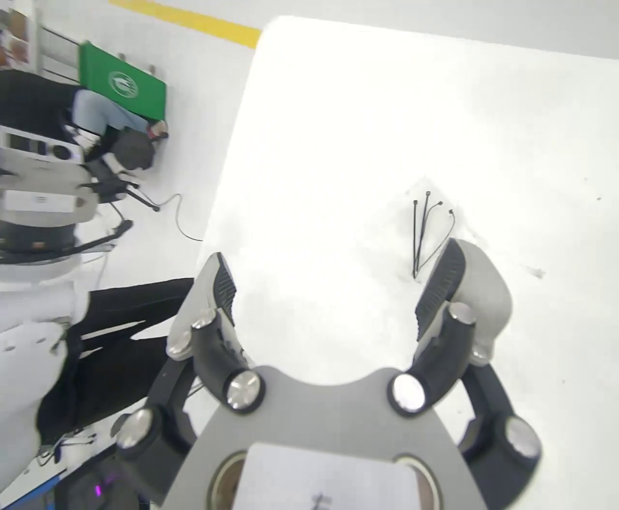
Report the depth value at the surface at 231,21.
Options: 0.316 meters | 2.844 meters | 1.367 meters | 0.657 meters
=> 1.367 meters
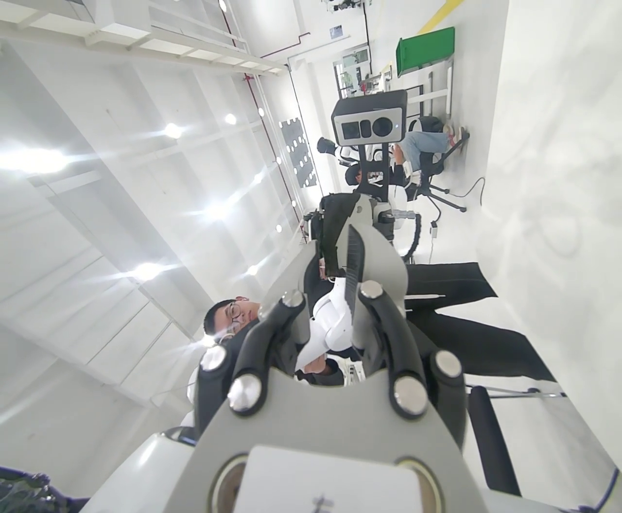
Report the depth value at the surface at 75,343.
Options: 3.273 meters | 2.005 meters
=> 3.273 meters
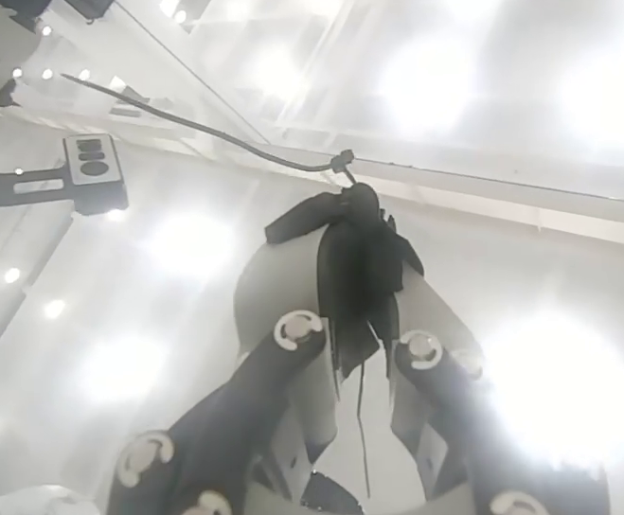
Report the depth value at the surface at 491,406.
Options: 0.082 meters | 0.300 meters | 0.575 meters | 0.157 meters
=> 0.082 meters
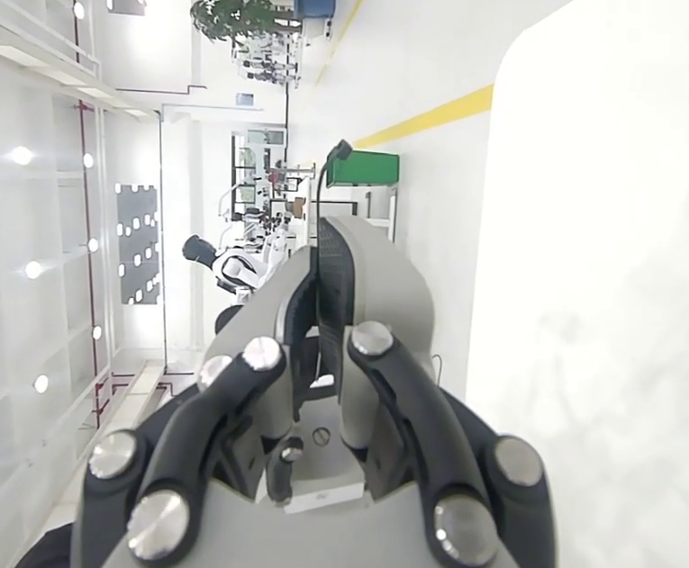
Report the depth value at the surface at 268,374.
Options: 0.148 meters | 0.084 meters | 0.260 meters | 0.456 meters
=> 0.084 meters
